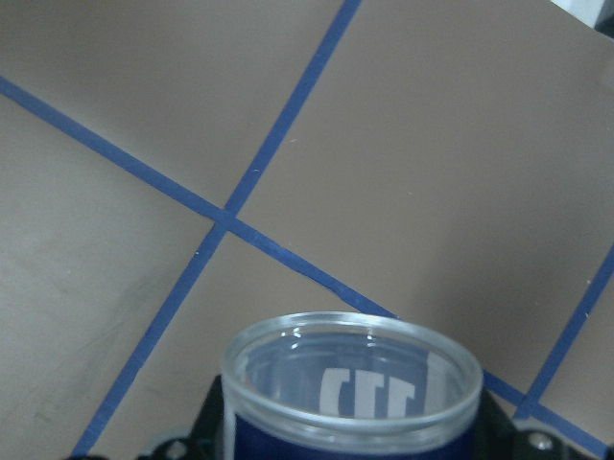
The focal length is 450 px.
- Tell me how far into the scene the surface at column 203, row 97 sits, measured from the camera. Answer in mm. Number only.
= 286
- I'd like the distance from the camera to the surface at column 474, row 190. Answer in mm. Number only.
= 295
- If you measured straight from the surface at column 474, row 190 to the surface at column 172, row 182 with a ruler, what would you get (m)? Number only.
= 0.198
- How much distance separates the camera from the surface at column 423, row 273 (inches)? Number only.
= 11.6
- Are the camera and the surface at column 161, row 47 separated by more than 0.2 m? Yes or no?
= Yes
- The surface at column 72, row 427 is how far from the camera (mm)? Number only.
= 287
